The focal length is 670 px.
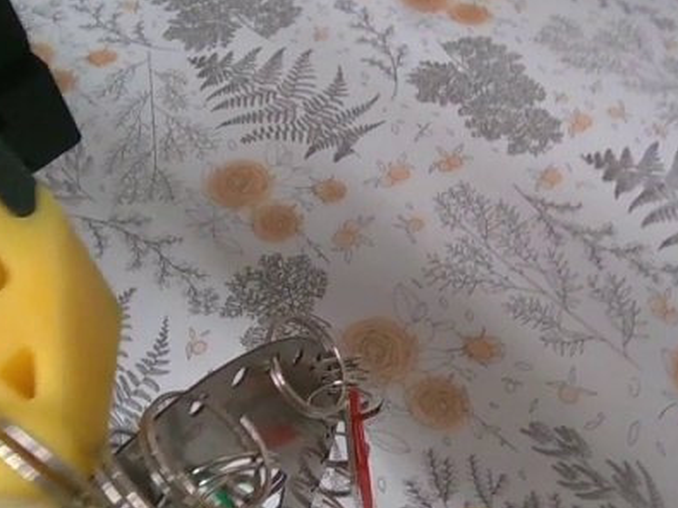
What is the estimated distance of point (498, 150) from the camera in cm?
42.9

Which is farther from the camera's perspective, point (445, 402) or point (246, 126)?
point (246, 126)

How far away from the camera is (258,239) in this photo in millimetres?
395

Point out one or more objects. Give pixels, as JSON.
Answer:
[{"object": "keys", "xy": [220, 402]}]

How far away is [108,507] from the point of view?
100 mm

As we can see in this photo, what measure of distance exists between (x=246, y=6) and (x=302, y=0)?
45mm

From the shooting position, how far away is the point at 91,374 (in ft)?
0.328

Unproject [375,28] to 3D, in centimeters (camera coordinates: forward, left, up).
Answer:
(51.9, -2.8, 17.2)

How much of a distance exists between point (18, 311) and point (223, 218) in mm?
317

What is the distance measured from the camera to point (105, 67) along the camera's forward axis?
19.93 inches

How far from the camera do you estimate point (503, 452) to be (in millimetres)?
303

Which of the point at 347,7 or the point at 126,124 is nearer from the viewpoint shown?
the point at 126,124

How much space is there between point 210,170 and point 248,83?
0.088m

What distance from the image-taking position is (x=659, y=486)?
0.287 meters

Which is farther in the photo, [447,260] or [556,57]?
[556,57]

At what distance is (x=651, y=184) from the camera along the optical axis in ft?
1.319

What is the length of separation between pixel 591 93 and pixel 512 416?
0.256 metres

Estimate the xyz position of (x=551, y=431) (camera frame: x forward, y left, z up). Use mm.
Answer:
(308, -101, -85)
